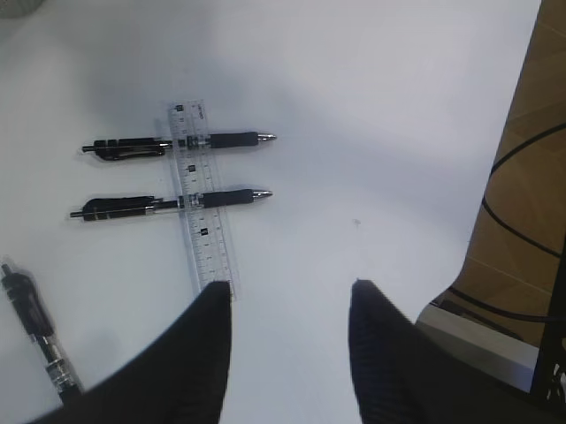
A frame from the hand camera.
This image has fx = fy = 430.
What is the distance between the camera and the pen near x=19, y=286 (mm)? About 296 mm
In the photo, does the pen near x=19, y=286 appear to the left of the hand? Yep
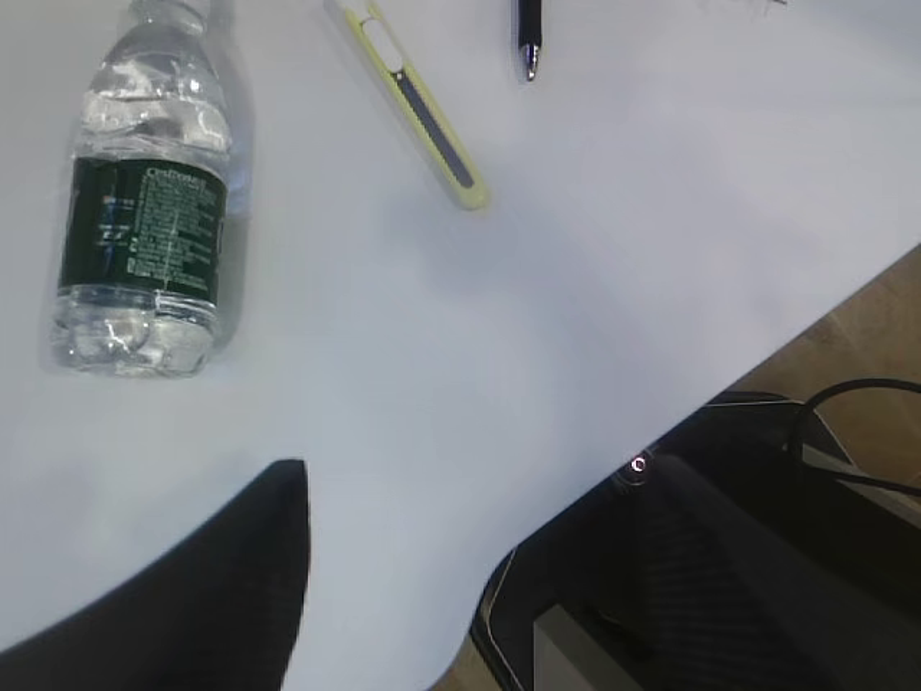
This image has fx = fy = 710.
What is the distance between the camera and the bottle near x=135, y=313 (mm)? About 271 mm
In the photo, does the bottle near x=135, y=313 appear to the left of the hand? Yep
